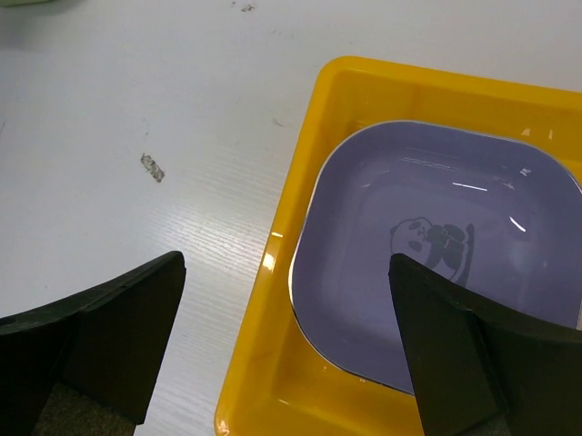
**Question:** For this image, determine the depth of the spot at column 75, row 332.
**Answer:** 7.8 cm

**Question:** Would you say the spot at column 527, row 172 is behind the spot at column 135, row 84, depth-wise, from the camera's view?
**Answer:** nope

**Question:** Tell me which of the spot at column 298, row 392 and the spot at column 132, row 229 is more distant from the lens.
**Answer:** the spot at column 132, row 229

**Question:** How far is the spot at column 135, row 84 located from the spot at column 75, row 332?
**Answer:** 30.5 cm

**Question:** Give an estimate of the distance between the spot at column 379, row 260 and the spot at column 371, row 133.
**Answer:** 8.0 cm

